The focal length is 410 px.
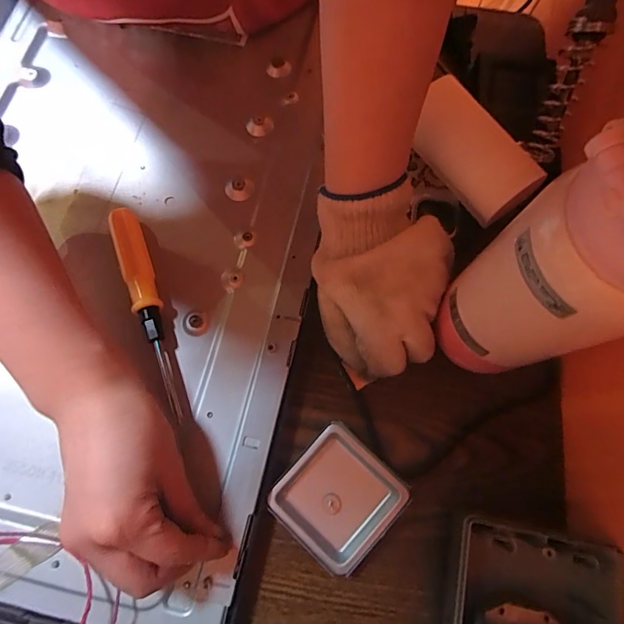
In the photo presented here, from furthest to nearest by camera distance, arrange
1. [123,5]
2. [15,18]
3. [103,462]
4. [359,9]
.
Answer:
[15,18]
[123,5]
[103,462]
[359,9]

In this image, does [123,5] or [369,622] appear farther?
[123,5]

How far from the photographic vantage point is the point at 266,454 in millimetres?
263

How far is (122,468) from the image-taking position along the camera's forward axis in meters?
0.20

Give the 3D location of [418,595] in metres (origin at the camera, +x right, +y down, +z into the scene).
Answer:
(0.066, 0.176, 0.256)

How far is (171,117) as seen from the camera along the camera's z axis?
34.2 cm

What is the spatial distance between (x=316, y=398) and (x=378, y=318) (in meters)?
0.08

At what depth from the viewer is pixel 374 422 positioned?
289mm

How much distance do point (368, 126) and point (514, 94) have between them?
20.9cm

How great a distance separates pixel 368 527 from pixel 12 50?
0.48 m

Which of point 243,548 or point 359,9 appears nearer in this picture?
point 359,9

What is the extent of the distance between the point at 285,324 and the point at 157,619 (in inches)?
7.48

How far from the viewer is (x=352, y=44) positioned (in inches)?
7.65

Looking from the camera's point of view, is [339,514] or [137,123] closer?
[339,514]

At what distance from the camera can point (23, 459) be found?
0.26 meters

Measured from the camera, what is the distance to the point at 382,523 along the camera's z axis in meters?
0.26

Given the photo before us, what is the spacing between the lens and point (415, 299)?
0.27 meters

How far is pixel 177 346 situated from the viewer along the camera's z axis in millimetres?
287

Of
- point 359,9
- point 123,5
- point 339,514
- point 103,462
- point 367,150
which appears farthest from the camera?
point 123,5

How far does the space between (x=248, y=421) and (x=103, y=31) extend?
15.13 inches

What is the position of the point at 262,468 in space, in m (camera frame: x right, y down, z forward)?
(-0.031, 0.099, 0.261)

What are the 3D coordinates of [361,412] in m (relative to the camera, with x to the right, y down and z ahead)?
(0.035, 0.071, 0.292)

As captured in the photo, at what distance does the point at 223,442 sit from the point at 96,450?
0.08 metres
